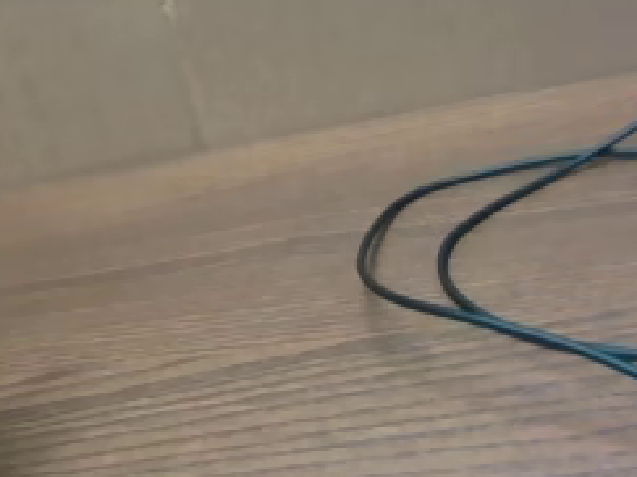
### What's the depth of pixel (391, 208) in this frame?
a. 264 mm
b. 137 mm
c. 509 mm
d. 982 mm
c

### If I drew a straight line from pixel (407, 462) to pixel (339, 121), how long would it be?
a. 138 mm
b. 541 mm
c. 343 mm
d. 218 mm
c

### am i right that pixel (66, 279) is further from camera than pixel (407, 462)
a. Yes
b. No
a

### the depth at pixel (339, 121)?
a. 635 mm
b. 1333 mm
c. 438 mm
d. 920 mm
a

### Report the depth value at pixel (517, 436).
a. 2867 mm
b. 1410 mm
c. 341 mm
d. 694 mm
c

